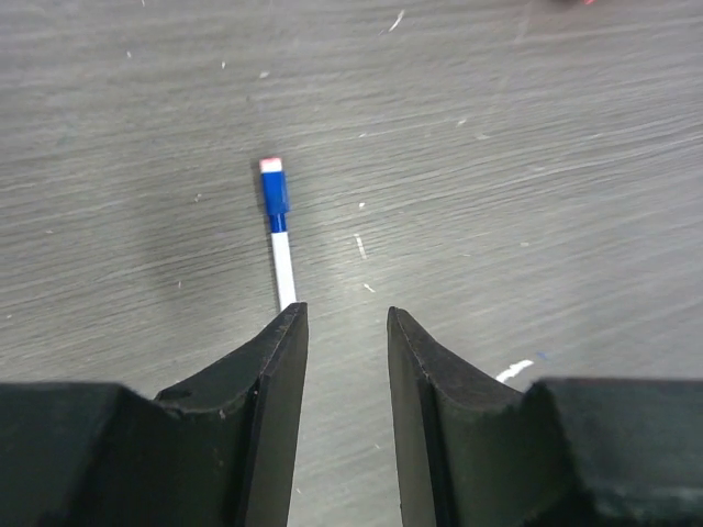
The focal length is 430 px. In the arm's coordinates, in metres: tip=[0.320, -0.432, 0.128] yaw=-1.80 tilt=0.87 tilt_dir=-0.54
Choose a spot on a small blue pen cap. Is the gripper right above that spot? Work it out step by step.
Small blue pen cap: at (271, 167)
Going straight down, the gripper lands at: (285, 283)
Gap right in the picture ~ -0.010 m
Gap up in the picture ~ 0.063 m
Picture right, in the arm's axes = (cos(yaw), sin(yaw)) = (cos(-1.80), sin(-1.80)) = (-0.227, -0.974)
Picture up, in the arm's axes = (-sin(yaw), cos(yaw)) = (0.974, -0.227)
Move = gap right * picture right + gap up * picture up = -0.010 * (-0.227, -0.974) + 0.063 * (0.974, -0.227) = (0.064, -0.005) m
Target = tip + move = (0.320, -0.432) + (0.064, -0.005) = (0.384, -0.437) m
Length of the move = sqrt(0.064**2 + (-0.005)**2) = 0.064 m
Lined up (within 0.02 m)? 0.064 >= 0.02, so no
